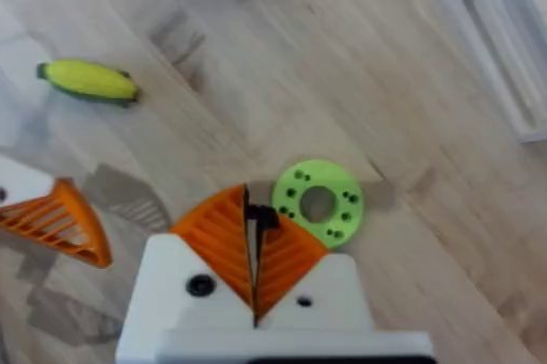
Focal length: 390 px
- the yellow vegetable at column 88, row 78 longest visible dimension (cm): 9.6
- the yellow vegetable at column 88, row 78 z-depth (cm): 36.8
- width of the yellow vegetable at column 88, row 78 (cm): 3.6
